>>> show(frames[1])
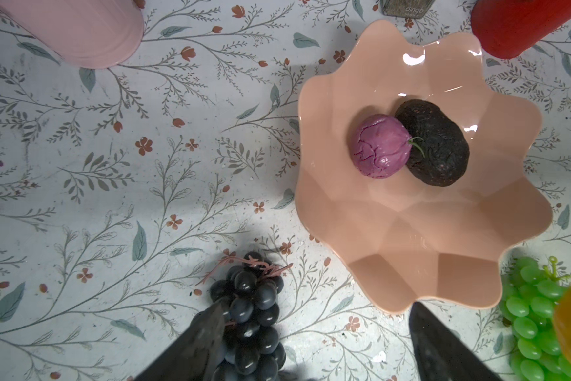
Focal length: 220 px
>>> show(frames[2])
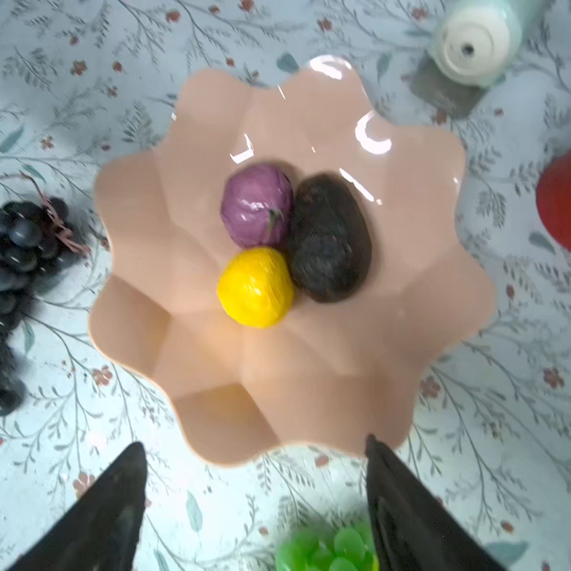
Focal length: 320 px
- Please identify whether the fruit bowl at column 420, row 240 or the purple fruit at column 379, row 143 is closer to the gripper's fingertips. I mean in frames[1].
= purple fruit
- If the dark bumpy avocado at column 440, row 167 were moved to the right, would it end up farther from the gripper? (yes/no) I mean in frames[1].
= yes
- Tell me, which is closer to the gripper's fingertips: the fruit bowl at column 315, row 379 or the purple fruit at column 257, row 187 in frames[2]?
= fruit bowl
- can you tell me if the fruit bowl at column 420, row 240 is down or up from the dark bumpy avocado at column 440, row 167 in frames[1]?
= down
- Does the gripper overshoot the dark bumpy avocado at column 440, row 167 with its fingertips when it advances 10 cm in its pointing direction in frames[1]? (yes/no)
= no
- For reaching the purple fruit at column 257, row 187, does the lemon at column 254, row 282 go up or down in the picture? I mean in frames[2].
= up
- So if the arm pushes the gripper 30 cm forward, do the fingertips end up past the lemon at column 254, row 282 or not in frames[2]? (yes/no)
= yes
